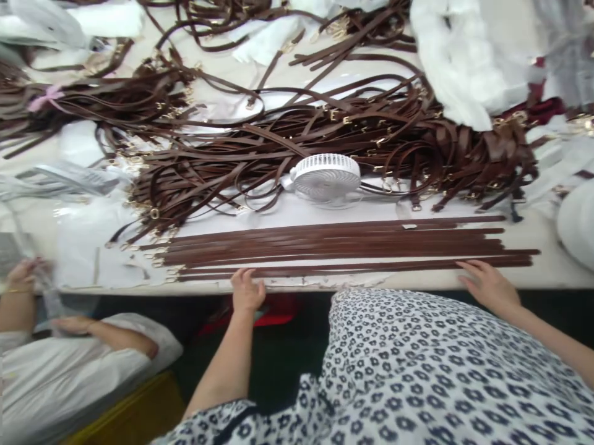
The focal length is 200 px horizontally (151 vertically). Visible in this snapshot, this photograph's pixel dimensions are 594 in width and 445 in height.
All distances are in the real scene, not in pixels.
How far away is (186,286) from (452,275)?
32.31 inches

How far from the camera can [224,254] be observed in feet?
2.20

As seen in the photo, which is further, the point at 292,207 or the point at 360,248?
the point at 292,207

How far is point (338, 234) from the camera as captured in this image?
59.0cm

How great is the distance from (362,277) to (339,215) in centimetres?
25.6

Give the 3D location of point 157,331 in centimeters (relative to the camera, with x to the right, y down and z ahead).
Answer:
(-57.3, 60.5, 85.9)

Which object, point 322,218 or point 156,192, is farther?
point 156,192

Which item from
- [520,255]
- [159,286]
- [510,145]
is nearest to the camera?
[510,145]

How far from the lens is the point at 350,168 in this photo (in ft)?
1.40

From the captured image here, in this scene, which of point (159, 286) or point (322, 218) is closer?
point (322, 218)

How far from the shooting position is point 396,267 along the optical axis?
21.26 inches

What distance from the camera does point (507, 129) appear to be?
46.1 centimetres

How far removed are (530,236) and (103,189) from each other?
1286mm

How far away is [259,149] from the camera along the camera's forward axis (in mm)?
618

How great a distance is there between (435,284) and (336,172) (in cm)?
48.8

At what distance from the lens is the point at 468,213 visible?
51.5 centimetres

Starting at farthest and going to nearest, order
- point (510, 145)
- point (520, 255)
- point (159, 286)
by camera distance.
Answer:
point (159, 286) → point (520, 255) → point (510, 145)

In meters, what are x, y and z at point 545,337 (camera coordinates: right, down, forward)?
(0.409, 0.253, 0.287)

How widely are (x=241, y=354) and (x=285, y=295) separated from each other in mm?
511

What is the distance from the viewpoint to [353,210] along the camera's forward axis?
59.8cm

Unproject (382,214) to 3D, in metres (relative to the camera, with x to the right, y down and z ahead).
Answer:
(0.265, -0.034, 0.578)

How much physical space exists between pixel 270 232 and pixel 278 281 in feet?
0.68

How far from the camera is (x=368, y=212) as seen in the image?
58.8cm
